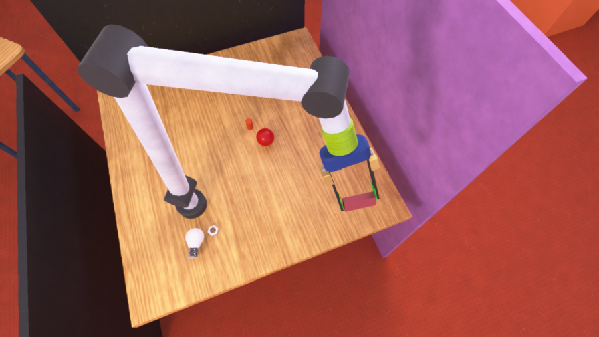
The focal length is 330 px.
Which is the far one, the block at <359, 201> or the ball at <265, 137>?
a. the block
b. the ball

b

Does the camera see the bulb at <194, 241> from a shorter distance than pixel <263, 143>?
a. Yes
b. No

a

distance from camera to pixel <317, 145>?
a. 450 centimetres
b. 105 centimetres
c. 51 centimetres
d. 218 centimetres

b

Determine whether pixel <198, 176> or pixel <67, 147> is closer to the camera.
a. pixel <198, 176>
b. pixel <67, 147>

a

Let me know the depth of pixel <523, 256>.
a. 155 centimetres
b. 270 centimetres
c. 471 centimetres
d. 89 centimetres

a

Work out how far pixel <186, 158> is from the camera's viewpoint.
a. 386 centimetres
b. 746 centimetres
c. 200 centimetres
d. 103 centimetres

d

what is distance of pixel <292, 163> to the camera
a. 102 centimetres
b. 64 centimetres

a

